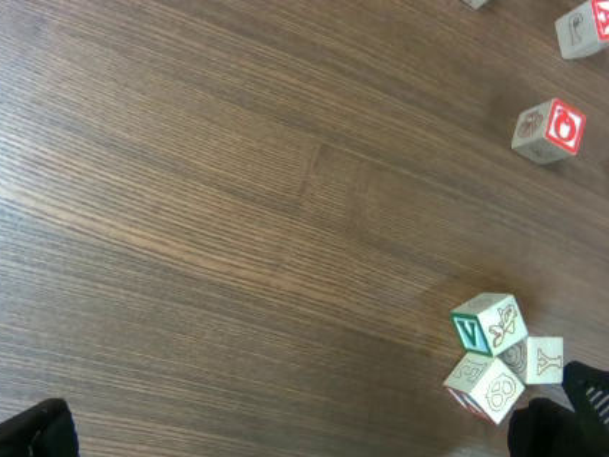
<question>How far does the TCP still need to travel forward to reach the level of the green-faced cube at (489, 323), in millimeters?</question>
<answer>167mm</answer>
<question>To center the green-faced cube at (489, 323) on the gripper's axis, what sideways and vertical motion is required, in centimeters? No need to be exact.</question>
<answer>right: 12cm, down: 9cm</answer>
